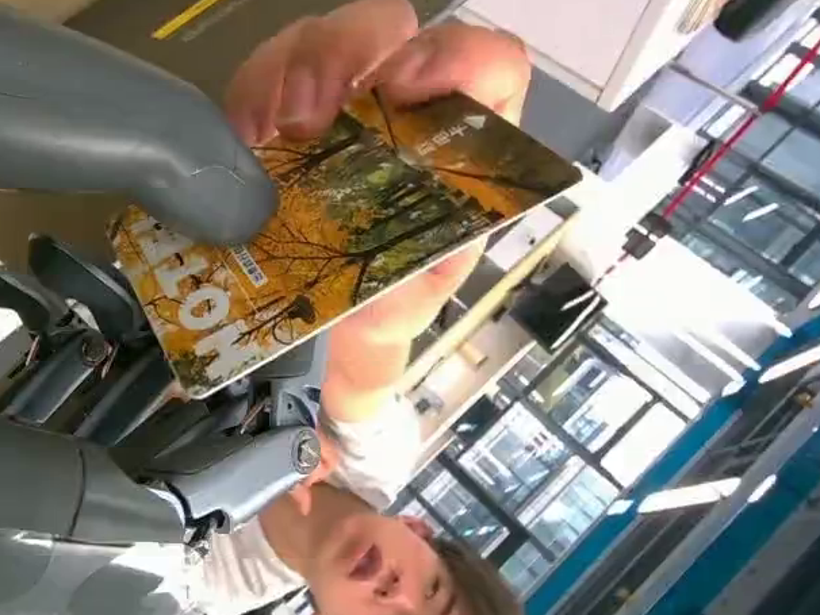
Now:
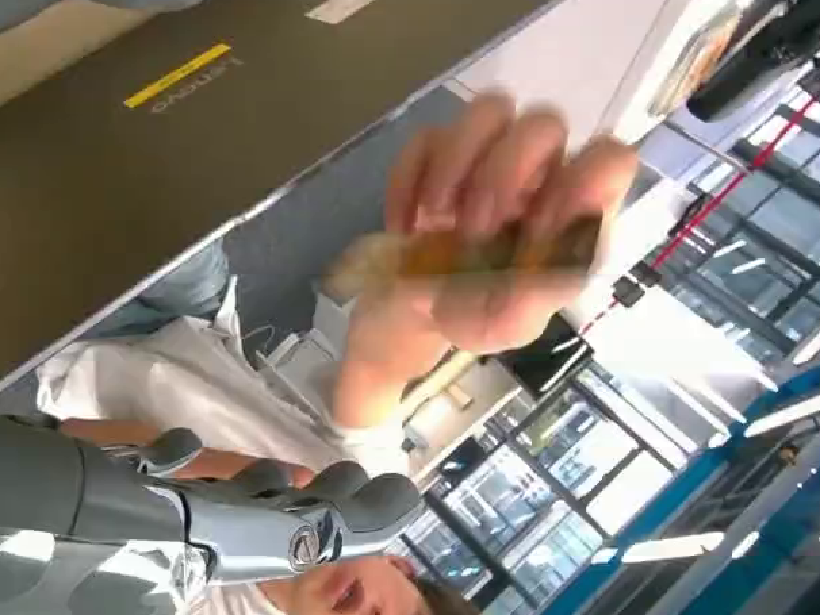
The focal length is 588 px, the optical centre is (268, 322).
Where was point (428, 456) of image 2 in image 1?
[443, 415]
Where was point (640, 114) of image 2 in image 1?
[669, 33]
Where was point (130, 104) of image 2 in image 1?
[159, 36]
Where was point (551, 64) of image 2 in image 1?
out of view
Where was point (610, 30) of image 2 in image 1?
out of view
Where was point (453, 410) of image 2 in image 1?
[468, 368]
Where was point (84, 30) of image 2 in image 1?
out of view
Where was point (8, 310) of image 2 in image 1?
[61, 235]
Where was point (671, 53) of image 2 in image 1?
out of view
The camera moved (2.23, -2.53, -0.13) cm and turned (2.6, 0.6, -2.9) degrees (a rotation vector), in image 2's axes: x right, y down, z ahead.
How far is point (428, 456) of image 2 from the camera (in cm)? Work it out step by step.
Match in image 1: (443, 415)
Lens distortion: small
Corrected for the turn = (443, 415) rotated by (-2.6, -0.6, 2.9) degrees = (432, 451)
Shift in y = 451 - 456 = -5 px, too small to triangulate
Estimated depth: about 285.9 cm
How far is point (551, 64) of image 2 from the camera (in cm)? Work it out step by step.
Match in image 1: out of view, so can't triangulate
Estimated depth: about 51.8 cm
